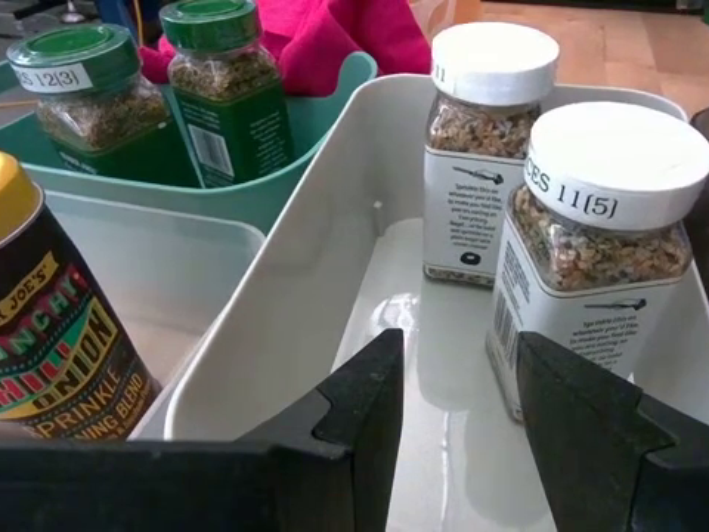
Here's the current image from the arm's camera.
### Find the distance between the white bin seen at x=279, y=281 and the camera.
Approximately 16.0 cm.

### Taking pixel x=384, y=448 as the reference, how far behind it is pixel x=514, y=362 in depth?
8.7 cm.

### Is the gap between the camera and pixel x=474, y=404 smaller than 12 cm? True or false?
False.

### What's the range from the camera to pixel x=495, y=167?
It's about 18.2 cm away.

### how far apart pixel x=495, y=167 and the white bin seen at x=279, y=281
~9.3 cm

### Would pixel x=80, y=447 be more than 8 cm from the camera in this shot? True or false?
False.

### What is the distance between the camera and pixel x=696, y=46?
Roughly 48.4 cm.

### Find the distance between pixel x=436, y=401 and the camera.
The depth is 19.5 cm.

